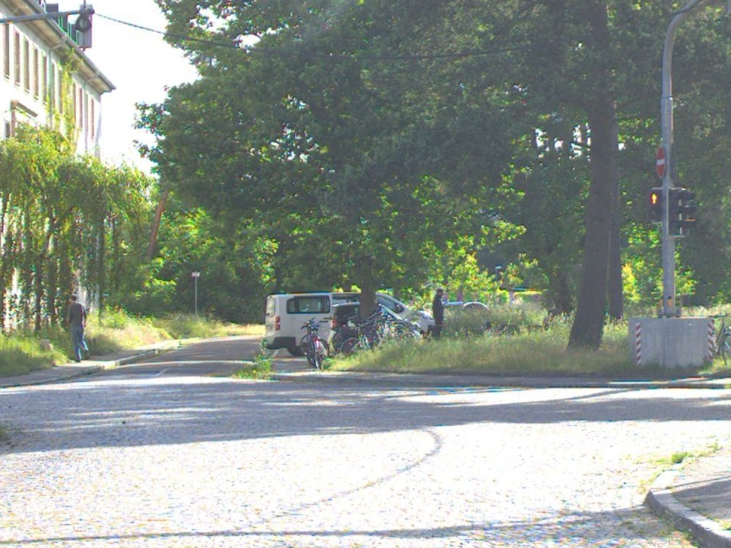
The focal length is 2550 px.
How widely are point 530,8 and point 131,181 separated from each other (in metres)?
25.8

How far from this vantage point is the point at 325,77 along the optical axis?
65.0 metres

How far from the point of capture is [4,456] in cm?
2640

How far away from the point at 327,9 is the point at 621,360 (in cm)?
2075

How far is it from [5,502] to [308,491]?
7.67 feet

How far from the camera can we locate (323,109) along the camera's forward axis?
68.4 m

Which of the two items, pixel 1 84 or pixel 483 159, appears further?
pixel 1 84

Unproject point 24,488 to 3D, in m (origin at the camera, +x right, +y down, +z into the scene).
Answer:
(-2.86, 1.78, 21.49)

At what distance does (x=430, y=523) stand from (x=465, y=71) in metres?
36.5

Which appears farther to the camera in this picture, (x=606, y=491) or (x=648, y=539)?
(x=606, y=491)

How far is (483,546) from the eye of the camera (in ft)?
51.5

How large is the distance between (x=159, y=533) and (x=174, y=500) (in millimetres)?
2651

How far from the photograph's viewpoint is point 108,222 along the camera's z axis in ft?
254

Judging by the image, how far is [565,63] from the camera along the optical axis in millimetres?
51822

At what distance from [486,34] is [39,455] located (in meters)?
29.4

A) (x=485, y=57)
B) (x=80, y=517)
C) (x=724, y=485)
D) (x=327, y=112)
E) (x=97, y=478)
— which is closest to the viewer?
(x=80, y=517)

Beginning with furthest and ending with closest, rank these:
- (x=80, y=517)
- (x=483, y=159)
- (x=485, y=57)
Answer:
(x=485, y=57) > (x=483, y=159) > (x=80, y=517)

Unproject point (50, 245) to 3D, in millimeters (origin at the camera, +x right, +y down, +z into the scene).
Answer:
(-9566, -851, 77824)

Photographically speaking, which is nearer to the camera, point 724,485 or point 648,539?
point 648,539

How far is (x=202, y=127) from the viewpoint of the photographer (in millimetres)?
67331

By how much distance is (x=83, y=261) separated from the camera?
78.3 m

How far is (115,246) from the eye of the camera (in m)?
77.7

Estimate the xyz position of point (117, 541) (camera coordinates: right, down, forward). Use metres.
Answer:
(-1.56, 1.67, 16.10)
